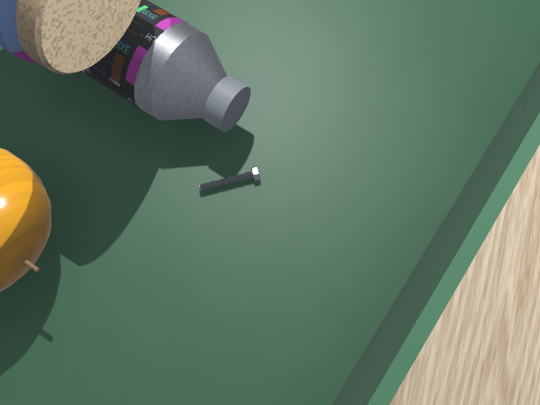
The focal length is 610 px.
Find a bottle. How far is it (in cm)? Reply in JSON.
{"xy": [170, 71], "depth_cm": 34.0}
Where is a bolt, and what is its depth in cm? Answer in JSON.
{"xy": [232, 179], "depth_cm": 37.0}
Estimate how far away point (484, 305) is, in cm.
35.0
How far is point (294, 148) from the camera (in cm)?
38.2
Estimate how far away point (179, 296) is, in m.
0.352
